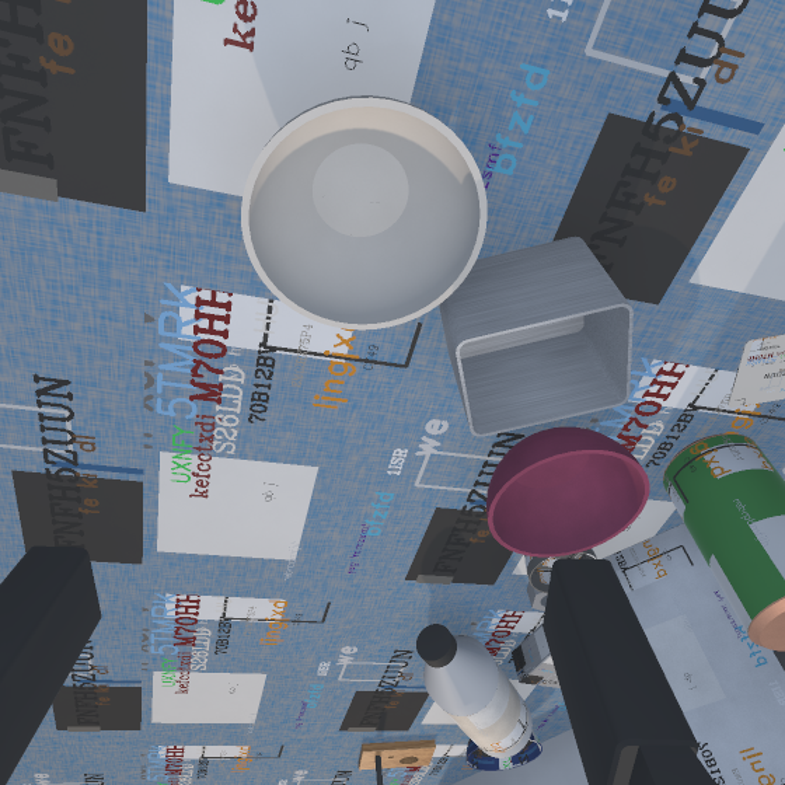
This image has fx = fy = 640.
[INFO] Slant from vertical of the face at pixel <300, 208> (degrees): 49 deg
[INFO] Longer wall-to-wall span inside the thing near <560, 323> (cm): 7.5 centimetres
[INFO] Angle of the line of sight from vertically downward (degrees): 40 deg
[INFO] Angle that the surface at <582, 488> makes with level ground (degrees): 47 deg
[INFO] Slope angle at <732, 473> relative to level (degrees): 90 deg
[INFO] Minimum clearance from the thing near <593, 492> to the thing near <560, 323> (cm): 4.7 centimetres
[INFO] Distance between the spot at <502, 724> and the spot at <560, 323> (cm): 38.3 centimetres
